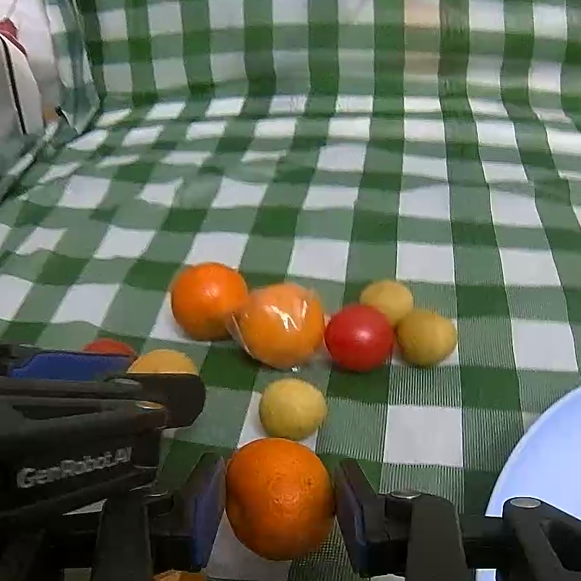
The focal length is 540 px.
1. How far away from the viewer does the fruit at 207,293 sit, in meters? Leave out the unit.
0.252
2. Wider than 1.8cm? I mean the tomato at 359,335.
Yes.
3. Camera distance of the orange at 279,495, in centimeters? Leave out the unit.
12.8
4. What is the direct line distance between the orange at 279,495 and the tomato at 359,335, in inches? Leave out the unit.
4.9
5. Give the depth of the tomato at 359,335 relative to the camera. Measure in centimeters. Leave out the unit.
24.2
